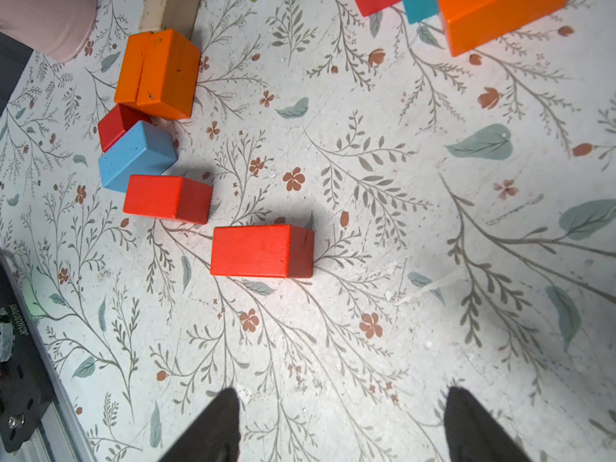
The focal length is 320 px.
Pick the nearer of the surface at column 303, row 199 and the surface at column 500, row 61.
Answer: The surface at column 500, row 61.
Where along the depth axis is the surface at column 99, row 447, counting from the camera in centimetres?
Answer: Roughly 28.7 centimetres.
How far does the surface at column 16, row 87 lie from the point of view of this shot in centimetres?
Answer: Roughly 51.6 centimetres.
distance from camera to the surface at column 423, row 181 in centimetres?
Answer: Roughly 18.0 centimetres.
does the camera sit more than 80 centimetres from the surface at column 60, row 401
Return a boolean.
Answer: False
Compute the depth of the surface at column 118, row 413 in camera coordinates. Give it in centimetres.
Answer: Roughly 28.1 centimetres.
